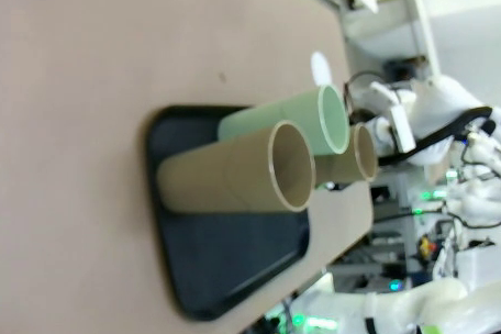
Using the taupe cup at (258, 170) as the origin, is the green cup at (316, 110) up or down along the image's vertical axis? up
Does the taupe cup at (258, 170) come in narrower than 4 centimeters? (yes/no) no
